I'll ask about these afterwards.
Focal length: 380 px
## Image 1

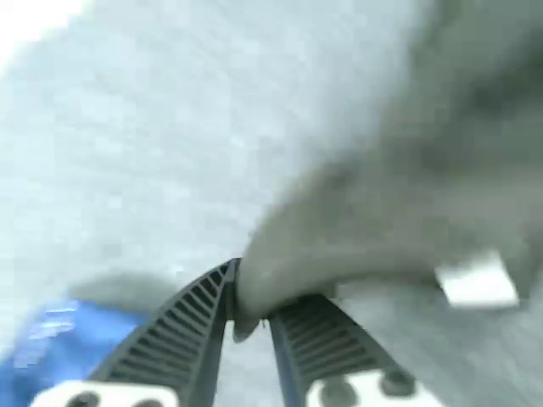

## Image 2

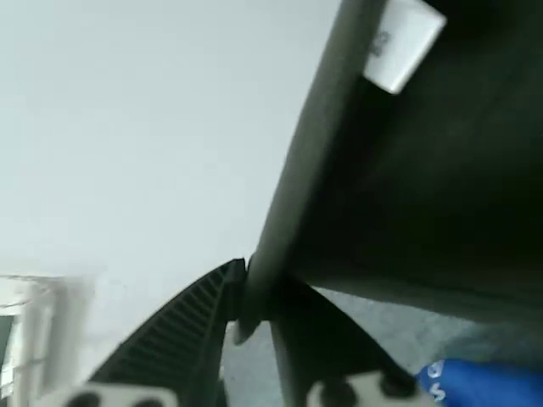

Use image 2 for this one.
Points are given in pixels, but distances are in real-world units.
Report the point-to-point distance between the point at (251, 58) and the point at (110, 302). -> roughly 34.2 cm
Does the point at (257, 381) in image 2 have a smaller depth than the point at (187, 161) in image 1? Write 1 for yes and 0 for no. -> 0
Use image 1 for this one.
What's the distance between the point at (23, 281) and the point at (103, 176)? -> roughly 10.3 cm
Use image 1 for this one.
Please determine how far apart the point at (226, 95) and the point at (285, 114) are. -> roughly 5.0 cm
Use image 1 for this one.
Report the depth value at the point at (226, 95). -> roughly 28.8 cm
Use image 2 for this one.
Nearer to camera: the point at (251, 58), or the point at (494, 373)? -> the point at (494, 373)
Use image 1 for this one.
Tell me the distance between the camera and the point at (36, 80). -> roughly 34.1 cm
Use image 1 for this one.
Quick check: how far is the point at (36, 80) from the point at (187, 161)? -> roughly 17.5 cm
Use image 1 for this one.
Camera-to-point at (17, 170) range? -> roughly 32.7 cm
